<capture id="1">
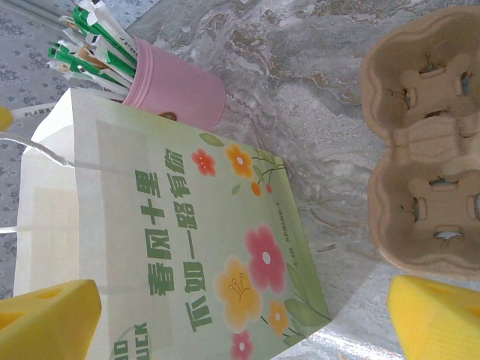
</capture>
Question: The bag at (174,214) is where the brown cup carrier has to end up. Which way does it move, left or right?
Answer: left

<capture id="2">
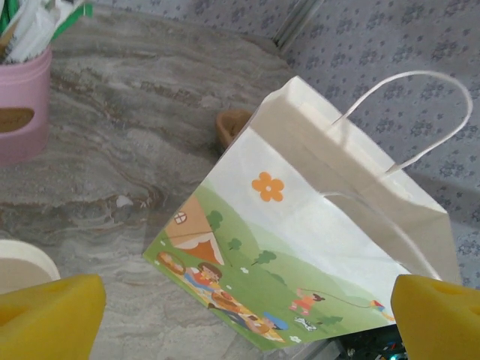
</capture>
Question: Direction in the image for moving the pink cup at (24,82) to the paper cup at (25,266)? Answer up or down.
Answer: down

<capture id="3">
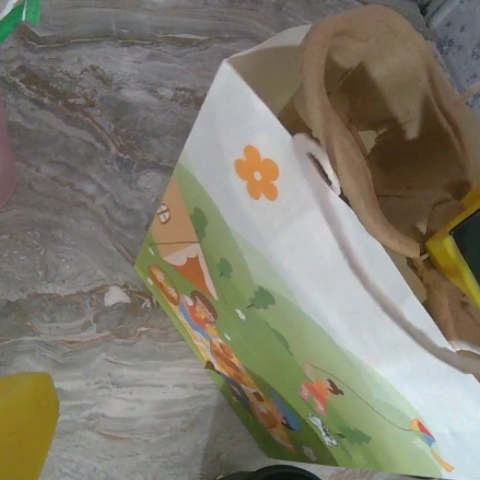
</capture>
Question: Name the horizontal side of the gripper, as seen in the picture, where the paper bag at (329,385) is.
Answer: right

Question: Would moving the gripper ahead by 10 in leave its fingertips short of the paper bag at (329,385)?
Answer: no

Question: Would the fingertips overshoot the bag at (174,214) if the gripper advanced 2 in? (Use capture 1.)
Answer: no

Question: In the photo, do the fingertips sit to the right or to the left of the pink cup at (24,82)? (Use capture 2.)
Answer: right

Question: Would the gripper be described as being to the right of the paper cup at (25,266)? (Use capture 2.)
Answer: yes

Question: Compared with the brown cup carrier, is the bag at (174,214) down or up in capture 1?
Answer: down

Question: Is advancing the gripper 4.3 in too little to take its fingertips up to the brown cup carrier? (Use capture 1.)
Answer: yes

